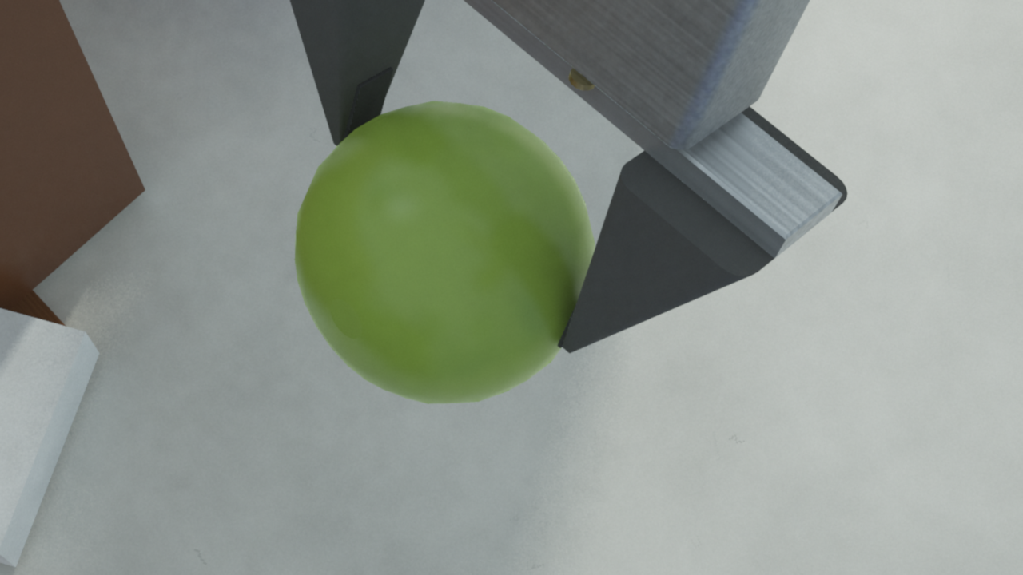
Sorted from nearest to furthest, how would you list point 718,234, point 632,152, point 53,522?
1. point 718,234
2. point 53,522
3. point 632,152

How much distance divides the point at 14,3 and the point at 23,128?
0.054 metres

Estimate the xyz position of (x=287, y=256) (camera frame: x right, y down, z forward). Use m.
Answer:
(-0.074, -0.010, 0.562)

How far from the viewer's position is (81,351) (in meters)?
0.529

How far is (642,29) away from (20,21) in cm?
22.8

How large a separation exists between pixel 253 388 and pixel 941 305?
8.94 inches

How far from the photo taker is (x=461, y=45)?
1.940 feet

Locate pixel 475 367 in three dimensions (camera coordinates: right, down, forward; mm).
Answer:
(-7, 16, 334)

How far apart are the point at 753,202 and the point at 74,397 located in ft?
1.014

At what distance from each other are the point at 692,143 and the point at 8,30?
0.231 metres

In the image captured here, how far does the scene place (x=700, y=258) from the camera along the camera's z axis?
0.286m

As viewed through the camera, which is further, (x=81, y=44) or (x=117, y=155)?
(x=81, y=44)

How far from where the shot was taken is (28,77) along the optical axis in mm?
466

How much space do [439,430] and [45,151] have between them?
0.149 metres

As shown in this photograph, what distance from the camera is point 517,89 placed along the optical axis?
1.921ft

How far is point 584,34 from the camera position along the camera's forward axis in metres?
0.285

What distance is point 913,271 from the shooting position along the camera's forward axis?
563mm

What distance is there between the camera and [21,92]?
46.9cm

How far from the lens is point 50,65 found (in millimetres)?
471

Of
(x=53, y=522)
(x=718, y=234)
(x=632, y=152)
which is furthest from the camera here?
(x=632, y=152)

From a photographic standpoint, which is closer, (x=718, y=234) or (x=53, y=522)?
(x=718, y=234)

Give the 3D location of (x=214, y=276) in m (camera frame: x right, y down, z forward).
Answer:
(-0.098, -0.004, 0.559)
